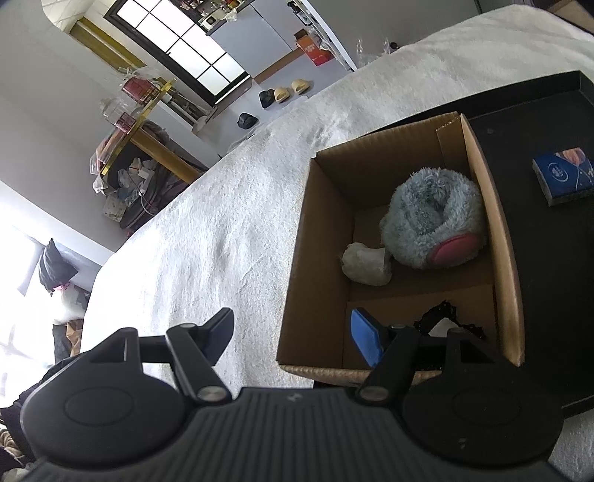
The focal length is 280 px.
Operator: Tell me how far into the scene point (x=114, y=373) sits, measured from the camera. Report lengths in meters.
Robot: Close to 0.058 m.
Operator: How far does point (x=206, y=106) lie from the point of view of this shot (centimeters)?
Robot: 260.7 cm, roughly.
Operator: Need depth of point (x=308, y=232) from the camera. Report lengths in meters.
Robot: 0.215 m.
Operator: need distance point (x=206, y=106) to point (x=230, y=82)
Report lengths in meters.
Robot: Approximately 0.374 m.
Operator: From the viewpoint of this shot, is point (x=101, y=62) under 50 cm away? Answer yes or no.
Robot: no
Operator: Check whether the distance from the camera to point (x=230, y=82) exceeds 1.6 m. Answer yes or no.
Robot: yes
